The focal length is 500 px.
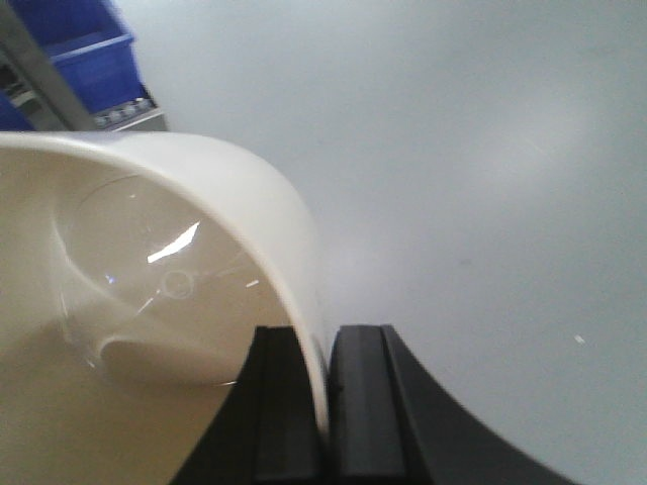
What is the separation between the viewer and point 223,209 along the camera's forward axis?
4.20 inches

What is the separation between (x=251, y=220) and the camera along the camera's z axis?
0.377 ft

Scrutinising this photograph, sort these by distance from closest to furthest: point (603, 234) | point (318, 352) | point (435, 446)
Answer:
point (435, 446)
point (318, 352)
point (603, 234)

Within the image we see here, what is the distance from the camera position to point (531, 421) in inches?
42.88

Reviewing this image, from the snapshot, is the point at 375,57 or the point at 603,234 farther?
the point at 375,57

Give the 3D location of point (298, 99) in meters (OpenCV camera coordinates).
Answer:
(-0.076, -0.380, 1.495)

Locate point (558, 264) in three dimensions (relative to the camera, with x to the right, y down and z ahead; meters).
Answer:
(0.580, 0.094, 1.248)

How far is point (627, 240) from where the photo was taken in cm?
126.0

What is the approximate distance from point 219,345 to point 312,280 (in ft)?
0.206

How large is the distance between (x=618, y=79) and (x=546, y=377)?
0.893 meters

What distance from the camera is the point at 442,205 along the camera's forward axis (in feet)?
4.339

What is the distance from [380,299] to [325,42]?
83.5cm

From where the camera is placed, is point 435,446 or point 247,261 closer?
point 435,446

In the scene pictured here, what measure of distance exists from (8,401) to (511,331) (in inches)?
46.06

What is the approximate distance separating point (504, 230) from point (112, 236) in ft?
4.015

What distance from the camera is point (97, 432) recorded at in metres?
0.172

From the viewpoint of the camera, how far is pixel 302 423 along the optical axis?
3.34 inches

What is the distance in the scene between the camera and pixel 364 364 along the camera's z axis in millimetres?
100

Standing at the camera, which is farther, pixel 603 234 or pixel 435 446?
pixel 603 234

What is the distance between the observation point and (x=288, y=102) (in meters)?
1.494

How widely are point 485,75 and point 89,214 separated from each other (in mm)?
1510

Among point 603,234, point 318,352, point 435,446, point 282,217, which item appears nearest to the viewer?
point 435,446

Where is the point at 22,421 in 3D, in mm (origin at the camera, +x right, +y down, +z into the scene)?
(-98, 63, 163)
